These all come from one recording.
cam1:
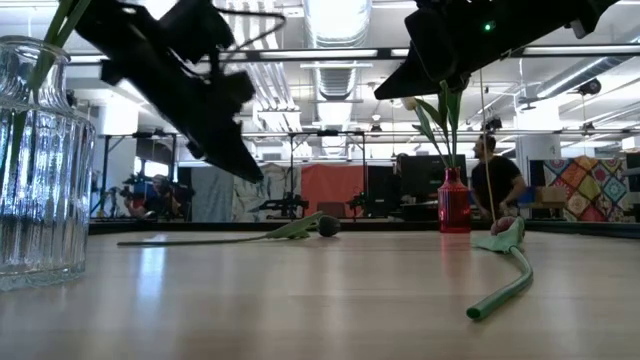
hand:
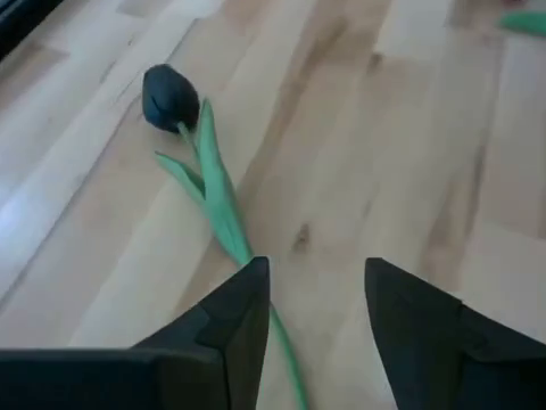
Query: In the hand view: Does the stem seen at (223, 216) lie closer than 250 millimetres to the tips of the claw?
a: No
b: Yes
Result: b
